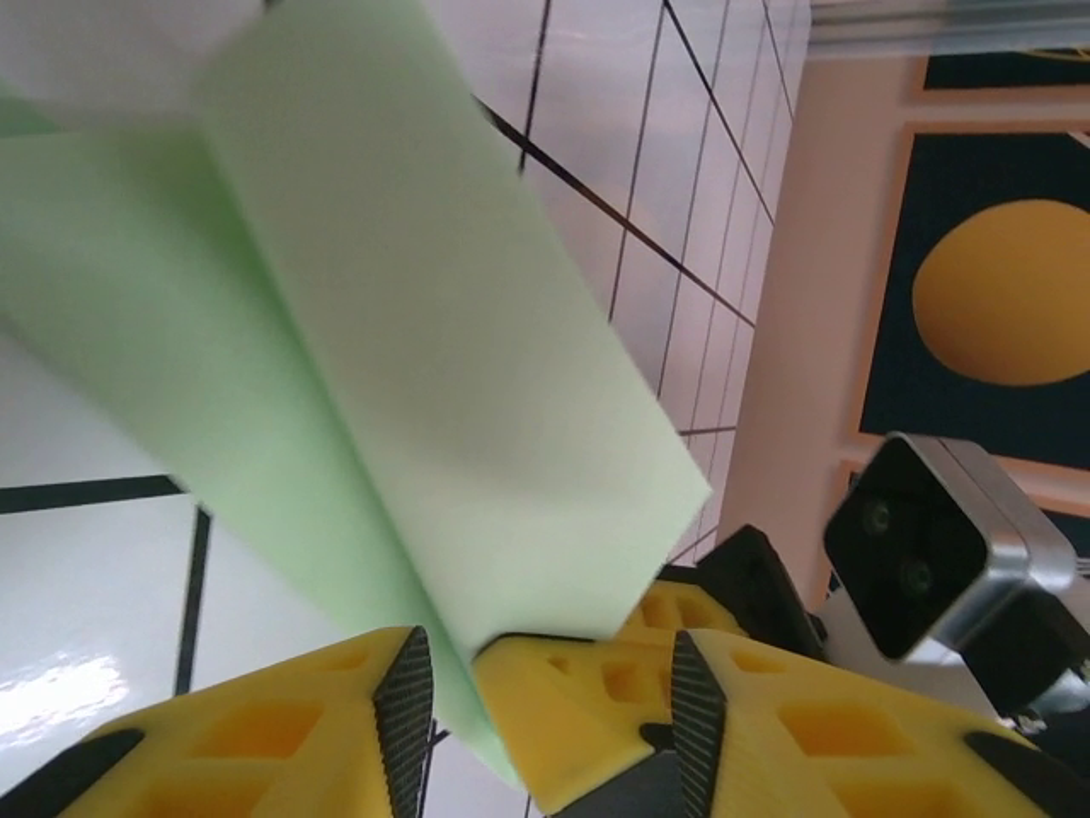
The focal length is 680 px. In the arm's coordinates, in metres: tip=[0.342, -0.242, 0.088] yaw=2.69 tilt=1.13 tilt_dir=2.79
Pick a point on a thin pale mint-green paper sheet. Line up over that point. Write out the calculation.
Thin pale mint-green paper sheet: pixel (133, 282)
Spot straight below the gripper: (175, 531)
Error right in the picture: about 0.002 m
Error up in the picture: about 0.046 m
Picture right, in the arm's axes = (cos(yaw), sin(yaw)) = (cos(2.69), sin(2.69)) = (-0.900, 0.436)
Picture up, in the arm's axes = (-sin(yaw), cos(yaw)) = (-0.436, -0.900)
Move = error right * picture right + error up * picture up = 0.002 * (-0.900, 0.436) + 0.046 * (-0.436, -0.900) = (-0.022, -0.041) m
Goal = tip + move = (0.342, -0.242) + (-0.022, -0.041) = (0.320, -0.283) m
Length of the move = sqrt((-0.022)^2 + (-0.041)^2) = 0.047 m
Lined up already (within 0.02 m)? 0.047 >= 0.02, so no
